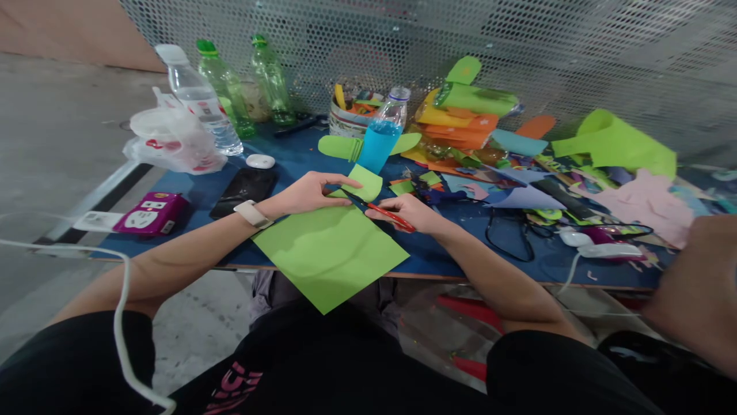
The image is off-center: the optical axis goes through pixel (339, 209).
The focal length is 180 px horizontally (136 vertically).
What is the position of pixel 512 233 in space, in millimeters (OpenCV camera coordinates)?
(385, 71, 400)

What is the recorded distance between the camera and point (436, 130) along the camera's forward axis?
49.1cm

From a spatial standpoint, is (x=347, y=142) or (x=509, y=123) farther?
(x=509, y=123)

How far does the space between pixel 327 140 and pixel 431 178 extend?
0.289 m

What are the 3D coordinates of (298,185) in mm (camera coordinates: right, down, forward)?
(-67, -50, 284)

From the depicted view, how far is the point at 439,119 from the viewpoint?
1.573 feet

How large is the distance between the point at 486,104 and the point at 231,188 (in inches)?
26.74

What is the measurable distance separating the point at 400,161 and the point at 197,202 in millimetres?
495

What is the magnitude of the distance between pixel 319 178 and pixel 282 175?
172 millimetres

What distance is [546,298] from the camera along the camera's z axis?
26.8cm

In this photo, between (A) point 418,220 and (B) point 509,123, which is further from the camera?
(B) point 509,123

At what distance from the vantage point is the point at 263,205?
0.274 metres

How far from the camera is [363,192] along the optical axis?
319 millimetres

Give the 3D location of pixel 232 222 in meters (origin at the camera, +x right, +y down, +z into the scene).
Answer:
(-0.155, 0.024, 0.258)

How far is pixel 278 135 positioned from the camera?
49.1 cm

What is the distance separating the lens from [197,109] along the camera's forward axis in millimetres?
310

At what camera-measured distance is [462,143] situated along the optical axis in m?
0.462

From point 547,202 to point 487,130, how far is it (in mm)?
262

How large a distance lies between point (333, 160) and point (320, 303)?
15.72 inches

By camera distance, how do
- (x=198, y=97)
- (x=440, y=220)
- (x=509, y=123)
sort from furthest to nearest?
(x=509, y=123) > (x=198, y=97) > (x=440, y=220)

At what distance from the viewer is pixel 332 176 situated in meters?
0.292

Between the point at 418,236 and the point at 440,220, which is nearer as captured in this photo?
the point at 440,220

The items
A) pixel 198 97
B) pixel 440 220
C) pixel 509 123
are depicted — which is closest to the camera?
pixel 440 220
